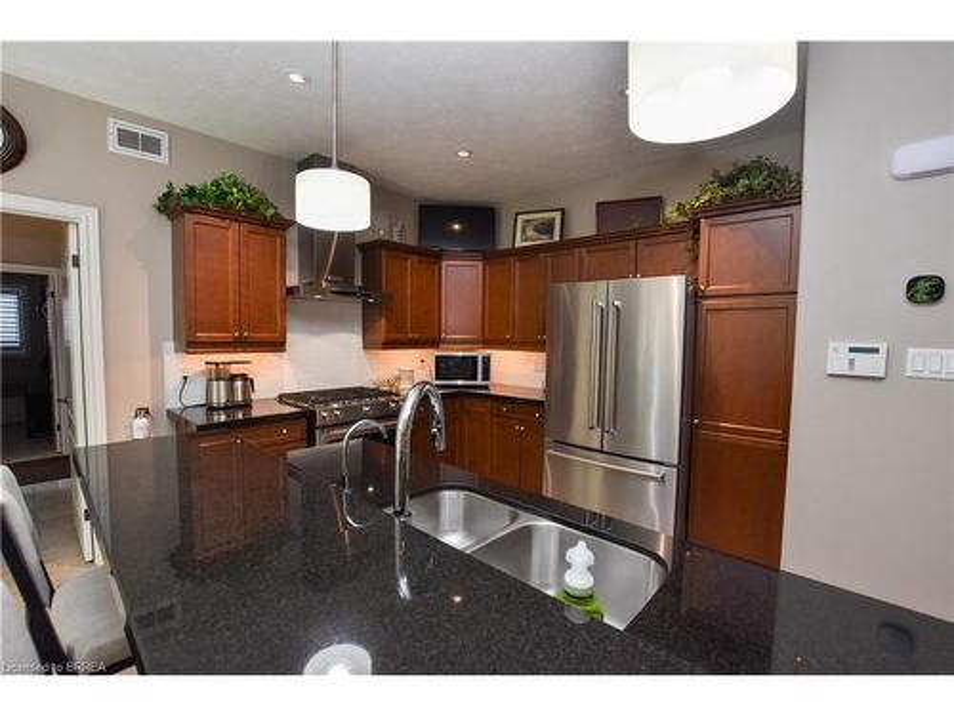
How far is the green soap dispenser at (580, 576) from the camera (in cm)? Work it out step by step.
Opposite edges: (572, 545), (584, 622)
Real size: about 15.1 cm
Apparent size = sqrt((584 - 572)^2 + (622 - 545)^2) = 78 px
Focal length: about 430 px
Distance = focal length * real size / apparent size = 430 * 15.1 / 78 = 83.2 cm
